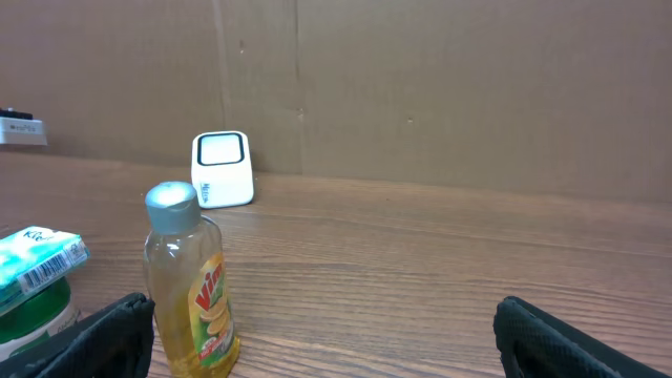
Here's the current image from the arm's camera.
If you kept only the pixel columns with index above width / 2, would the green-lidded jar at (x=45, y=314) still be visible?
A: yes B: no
B
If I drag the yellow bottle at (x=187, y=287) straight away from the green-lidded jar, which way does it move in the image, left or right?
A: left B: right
B
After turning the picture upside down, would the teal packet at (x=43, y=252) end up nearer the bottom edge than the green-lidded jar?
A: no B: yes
B
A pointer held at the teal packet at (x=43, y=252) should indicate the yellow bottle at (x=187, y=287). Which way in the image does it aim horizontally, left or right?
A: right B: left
A
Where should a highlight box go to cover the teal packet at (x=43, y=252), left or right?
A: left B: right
A
